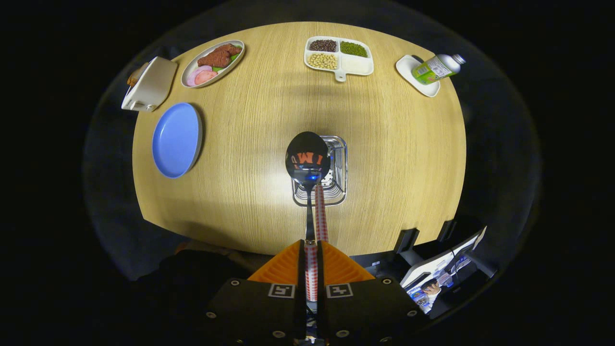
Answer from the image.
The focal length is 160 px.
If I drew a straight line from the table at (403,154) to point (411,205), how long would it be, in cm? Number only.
14.2
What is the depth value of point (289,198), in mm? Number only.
314
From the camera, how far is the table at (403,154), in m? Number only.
0.296
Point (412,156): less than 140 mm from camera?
Nope.
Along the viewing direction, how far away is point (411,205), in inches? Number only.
12.6
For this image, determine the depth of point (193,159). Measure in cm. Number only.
26.5
